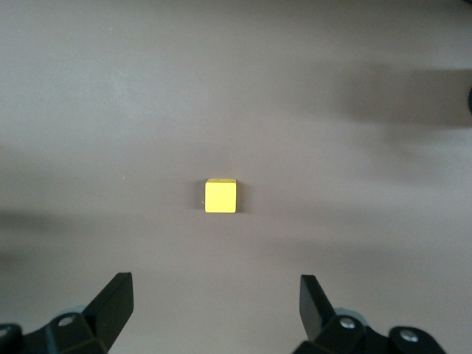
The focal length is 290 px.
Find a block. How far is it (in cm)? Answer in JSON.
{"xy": [220, 195], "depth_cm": 45.4}
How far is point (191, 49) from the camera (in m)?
0.478
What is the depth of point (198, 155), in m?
0.499
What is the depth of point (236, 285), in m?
0.526
